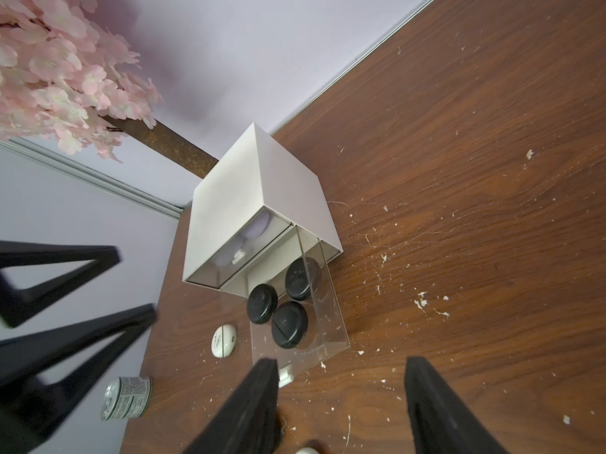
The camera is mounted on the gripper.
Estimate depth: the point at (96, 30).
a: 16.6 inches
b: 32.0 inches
a
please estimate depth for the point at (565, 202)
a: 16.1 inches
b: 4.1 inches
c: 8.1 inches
c
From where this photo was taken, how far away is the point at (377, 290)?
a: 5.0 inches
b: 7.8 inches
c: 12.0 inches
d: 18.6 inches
c
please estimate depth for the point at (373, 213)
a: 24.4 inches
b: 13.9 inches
b
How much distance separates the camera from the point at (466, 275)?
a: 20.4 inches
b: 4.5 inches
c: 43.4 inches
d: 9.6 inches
d
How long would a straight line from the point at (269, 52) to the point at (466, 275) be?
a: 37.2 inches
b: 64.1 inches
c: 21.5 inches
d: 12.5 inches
c
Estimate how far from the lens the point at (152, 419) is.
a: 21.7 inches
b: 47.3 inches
a
